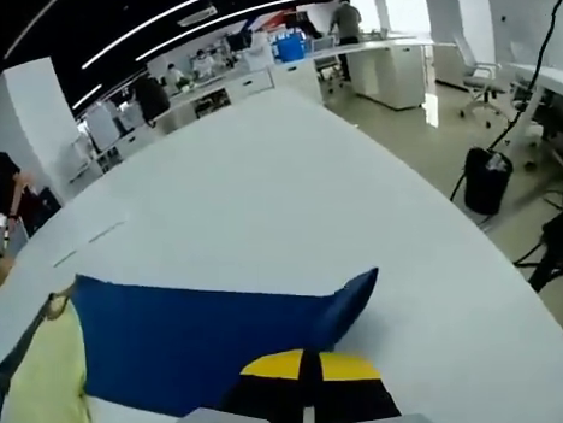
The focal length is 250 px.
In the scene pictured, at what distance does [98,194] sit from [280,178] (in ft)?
2.36

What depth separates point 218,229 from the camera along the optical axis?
0.857ft

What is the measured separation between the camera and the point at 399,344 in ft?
0.39

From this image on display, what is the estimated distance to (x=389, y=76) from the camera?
7.398ft

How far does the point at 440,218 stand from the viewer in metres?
0.17

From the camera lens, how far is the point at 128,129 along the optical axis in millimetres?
2045

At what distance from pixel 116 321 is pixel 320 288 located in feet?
0.63

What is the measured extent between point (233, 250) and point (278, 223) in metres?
0.05

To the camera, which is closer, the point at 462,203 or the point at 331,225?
the point at 331,225

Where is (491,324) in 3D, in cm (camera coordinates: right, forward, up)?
(12.4, 10.2, -6.6)

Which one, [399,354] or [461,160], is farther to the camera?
[461,160]

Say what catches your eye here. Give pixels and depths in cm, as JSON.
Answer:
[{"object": "table", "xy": [272, 184], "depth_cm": 29.1}, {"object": "blue sleeve", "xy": [200, 334], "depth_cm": 15.8}, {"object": "black bin", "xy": [490, 177], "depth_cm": 92.6}]

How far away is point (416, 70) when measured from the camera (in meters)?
2.12

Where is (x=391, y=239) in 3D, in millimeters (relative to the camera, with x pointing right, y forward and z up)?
(81, 176, -20)

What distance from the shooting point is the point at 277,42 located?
196.8 centimetres

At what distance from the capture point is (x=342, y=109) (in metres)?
2.77

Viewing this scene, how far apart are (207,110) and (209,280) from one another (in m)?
4.76
